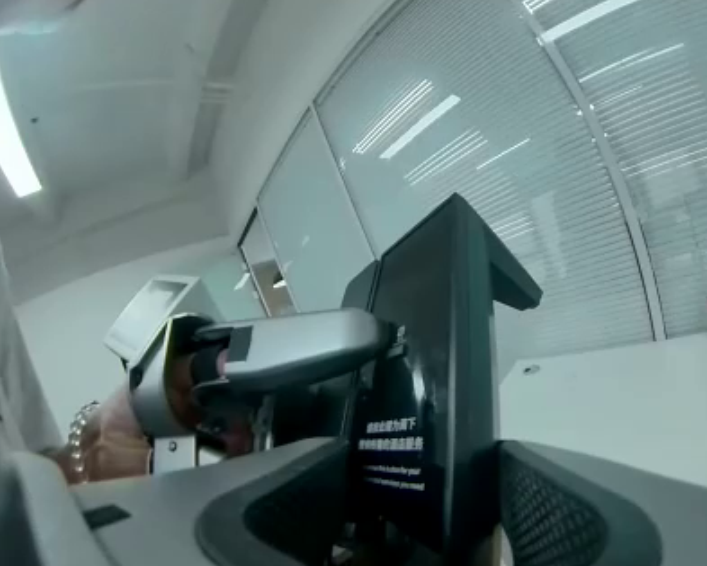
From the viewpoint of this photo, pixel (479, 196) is 908 mm away.
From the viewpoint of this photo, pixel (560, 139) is 641 mm away.
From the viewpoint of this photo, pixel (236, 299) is 2974 mm away.
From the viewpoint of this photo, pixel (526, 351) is 879 mm away.
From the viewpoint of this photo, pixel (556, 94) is 610 mm away.
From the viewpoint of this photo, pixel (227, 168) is 2751 mm away.
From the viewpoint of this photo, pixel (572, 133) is 606 mm away.
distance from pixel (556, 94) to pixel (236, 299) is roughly 3094 mm
